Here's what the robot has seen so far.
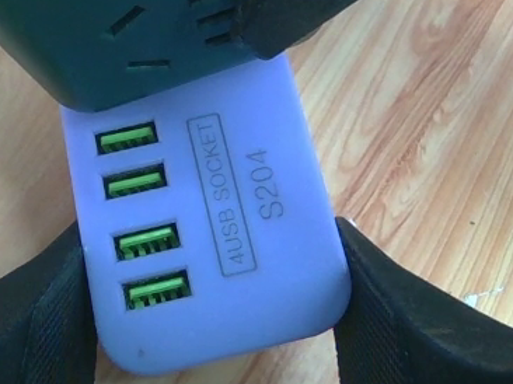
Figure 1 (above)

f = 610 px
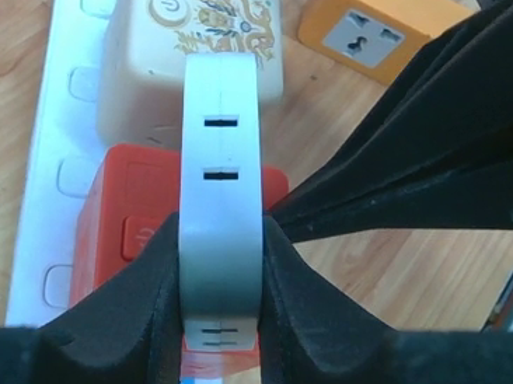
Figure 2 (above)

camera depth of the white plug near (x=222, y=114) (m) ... 0.128
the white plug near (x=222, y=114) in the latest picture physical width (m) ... 0.016
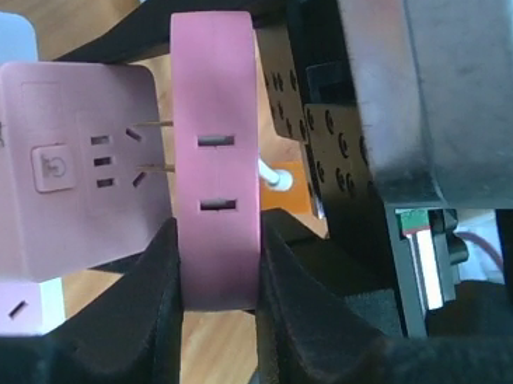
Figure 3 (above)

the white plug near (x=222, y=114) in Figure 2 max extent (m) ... 0.063
